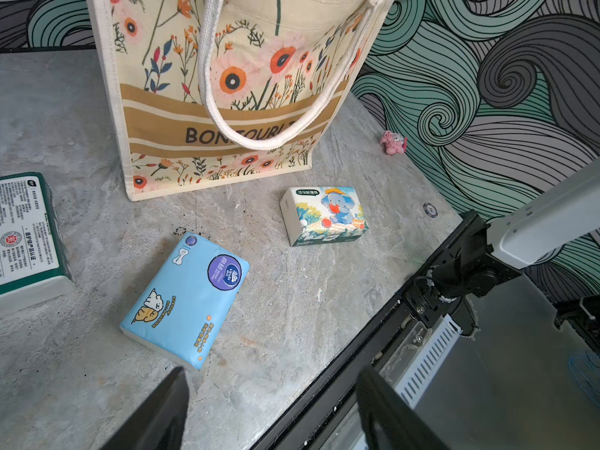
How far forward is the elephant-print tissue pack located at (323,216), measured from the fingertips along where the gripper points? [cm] Still 33.3 cm.
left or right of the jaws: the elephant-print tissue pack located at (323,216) Right, judging by the image.
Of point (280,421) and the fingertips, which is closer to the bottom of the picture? Point (280,421) is closer to the bottom edge than the fingertips.
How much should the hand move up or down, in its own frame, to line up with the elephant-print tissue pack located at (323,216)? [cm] Move 8.8 cm down.
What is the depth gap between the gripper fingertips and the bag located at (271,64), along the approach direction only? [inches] Roughly 10.5 in.
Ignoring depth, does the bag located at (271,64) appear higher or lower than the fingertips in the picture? In the picture, the bag located at (271,64) appears higher than the fingertips.
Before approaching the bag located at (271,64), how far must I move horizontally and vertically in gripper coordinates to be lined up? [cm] The gripper should go 0.2 cm left and 11.5 cm up.
